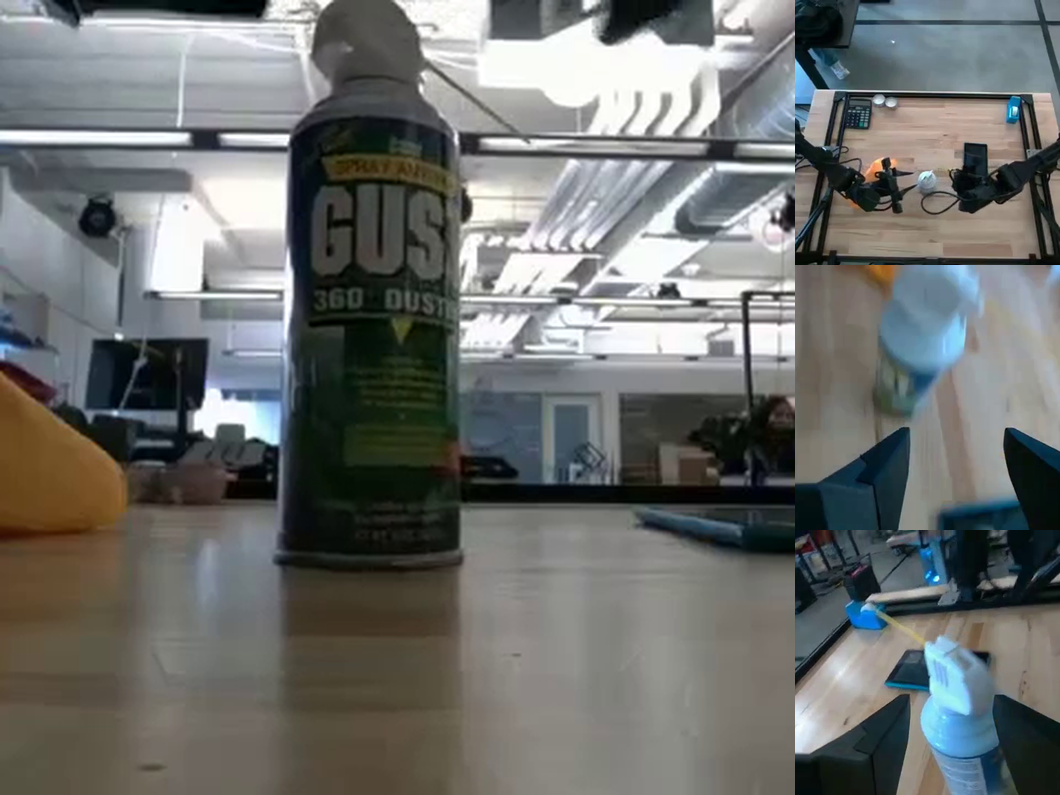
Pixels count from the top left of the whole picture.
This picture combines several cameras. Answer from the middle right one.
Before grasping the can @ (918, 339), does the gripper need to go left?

yes

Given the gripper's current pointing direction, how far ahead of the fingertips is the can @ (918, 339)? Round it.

3 in

